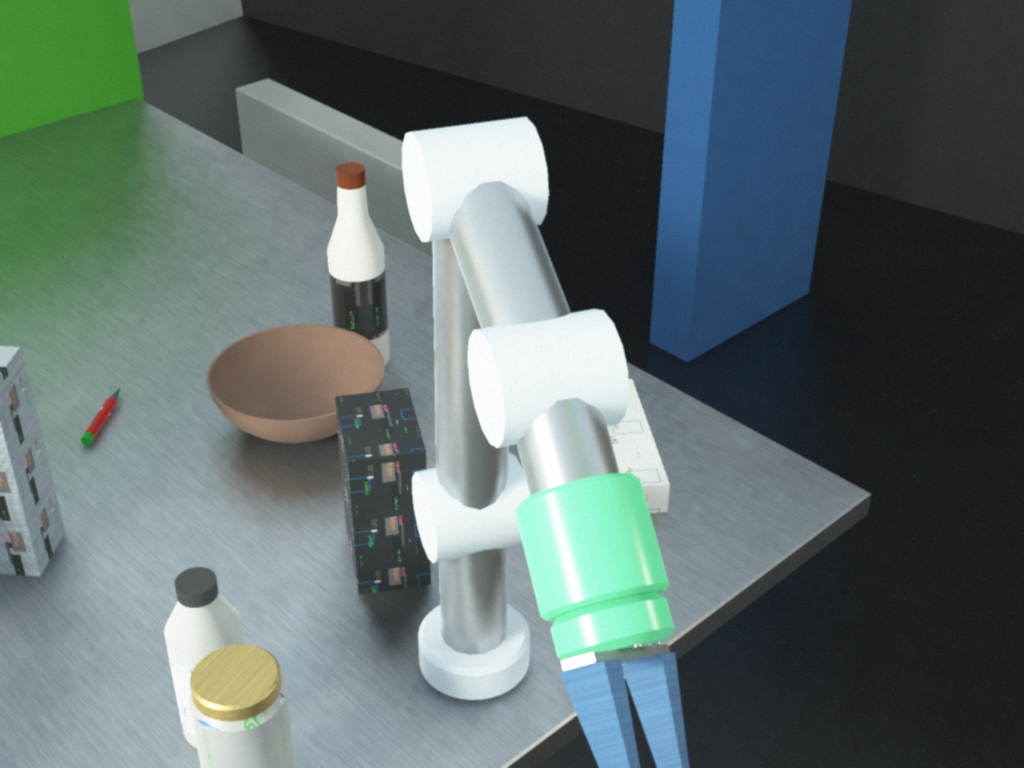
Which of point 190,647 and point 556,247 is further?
point 556,247

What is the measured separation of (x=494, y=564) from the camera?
1023 millimetres

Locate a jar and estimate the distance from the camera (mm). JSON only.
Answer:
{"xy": [241, 710], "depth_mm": 891}

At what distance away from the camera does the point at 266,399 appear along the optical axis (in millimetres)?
1416

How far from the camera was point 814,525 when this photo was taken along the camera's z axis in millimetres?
1257

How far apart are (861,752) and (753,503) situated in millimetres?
824

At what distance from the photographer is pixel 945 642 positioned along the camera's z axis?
2.12 meters

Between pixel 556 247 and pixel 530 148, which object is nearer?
pixel 530 148

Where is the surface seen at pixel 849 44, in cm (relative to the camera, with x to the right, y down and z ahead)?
(84.2, -84.7, 332.5)

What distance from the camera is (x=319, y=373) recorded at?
4.731ft

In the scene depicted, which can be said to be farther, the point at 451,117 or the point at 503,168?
the point at 451,117

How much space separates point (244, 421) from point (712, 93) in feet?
4.70

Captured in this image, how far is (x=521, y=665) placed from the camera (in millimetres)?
1078

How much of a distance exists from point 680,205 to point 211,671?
1.88 meters

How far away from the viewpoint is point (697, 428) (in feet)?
4.54

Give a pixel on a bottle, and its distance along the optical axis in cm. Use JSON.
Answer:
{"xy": [357, 263], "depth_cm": 139.4}

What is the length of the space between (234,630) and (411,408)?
0.856ft

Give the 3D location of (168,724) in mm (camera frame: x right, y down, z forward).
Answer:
(-271, 269, 1052)

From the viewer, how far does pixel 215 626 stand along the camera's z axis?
0.97 m
